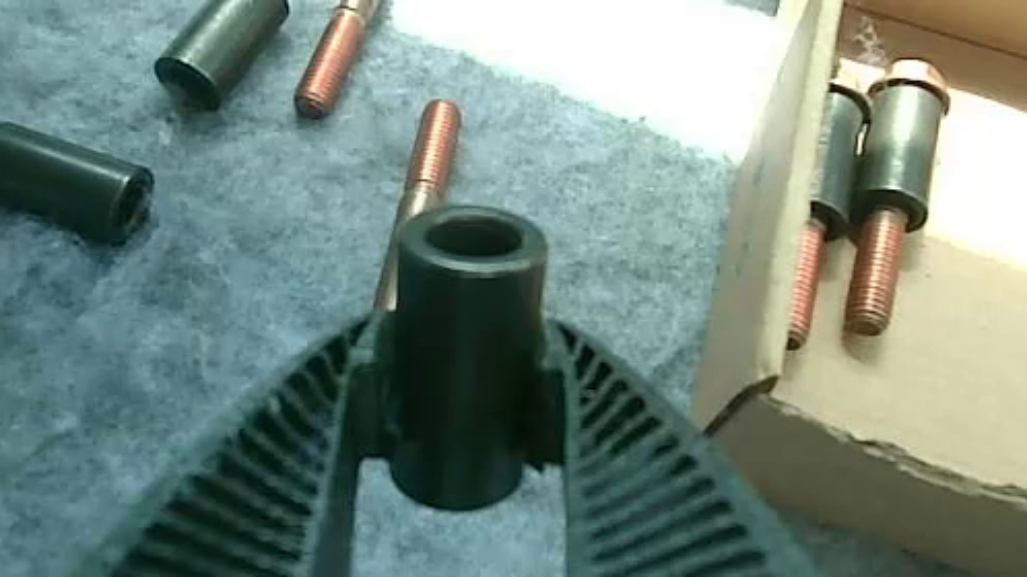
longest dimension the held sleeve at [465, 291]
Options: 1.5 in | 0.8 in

1.5 in

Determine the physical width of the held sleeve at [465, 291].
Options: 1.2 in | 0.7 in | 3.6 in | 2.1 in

0.7 in

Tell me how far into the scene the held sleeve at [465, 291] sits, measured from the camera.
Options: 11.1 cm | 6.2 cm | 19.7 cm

11.1 cm

